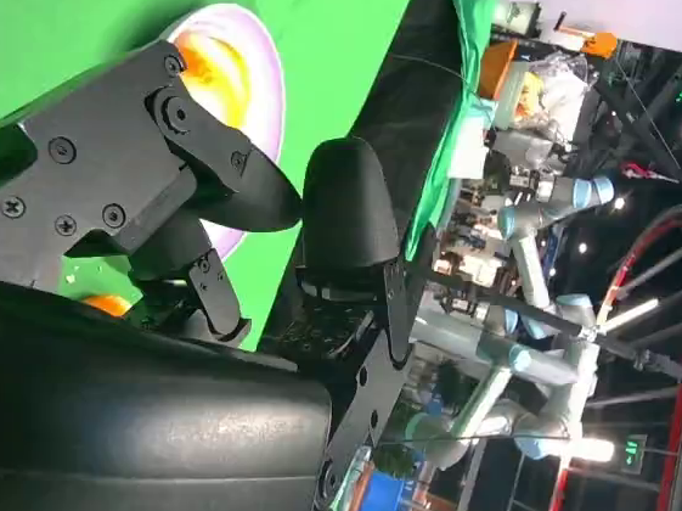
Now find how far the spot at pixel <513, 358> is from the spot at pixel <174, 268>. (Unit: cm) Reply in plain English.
Approximately 132 centimeters.
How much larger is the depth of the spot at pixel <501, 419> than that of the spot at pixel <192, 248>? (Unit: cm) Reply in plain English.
Around 127 centimeters, I think.
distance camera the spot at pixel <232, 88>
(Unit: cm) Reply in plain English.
That's 36 centimeters.
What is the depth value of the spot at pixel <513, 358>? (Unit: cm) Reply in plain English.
Maybe 131 centimeters.
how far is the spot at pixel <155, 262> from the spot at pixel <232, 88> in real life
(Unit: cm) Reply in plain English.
Best guess: 27 centimeters.
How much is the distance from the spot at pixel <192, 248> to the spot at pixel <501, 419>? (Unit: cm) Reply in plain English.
146 centimeters
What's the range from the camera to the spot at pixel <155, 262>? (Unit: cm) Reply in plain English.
Its depth is about 13 centimeters.
